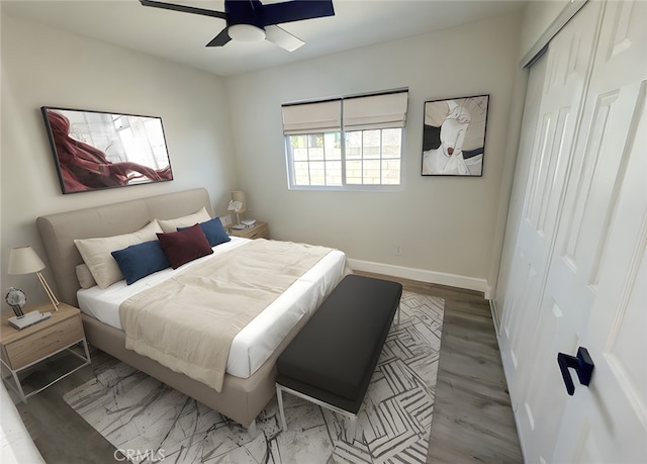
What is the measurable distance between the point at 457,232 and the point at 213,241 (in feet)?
9.01

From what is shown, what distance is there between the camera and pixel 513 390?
65.8 inches

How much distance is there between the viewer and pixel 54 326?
1894 millimetres

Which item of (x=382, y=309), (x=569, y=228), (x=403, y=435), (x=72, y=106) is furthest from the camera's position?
(x=72, y=106)

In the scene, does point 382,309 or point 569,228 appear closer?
point 569,228

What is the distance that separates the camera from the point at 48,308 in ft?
6.75

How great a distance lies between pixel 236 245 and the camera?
302cm

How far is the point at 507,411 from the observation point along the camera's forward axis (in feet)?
5.42

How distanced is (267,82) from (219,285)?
2804 mm

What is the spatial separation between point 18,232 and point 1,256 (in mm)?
201

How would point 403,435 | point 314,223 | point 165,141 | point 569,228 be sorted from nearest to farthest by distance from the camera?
point 569,228 < point 403,435 < point 165,141 < point 314,223

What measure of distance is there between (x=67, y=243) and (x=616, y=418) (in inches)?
125

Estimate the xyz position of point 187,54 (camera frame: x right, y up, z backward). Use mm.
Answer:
(-1479, 1935, -2875)

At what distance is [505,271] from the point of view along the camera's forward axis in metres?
2.43

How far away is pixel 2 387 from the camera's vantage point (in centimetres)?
151

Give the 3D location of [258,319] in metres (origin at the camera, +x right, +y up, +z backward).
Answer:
(-0.41, -0.55, -1.66)

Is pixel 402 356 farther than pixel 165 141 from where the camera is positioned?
No

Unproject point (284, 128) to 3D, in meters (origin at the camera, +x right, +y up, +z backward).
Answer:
(-0.52, 1.38, -3.55)

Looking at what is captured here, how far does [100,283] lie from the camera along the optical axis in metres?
2.15

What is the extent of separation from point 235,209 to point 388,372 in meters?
2.80

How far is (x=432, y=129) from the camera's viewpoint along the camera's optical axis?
2.80 meters

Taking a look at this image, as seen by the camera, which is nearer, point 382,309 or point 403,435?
point 403,435

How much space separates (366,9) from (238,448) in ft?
10.6
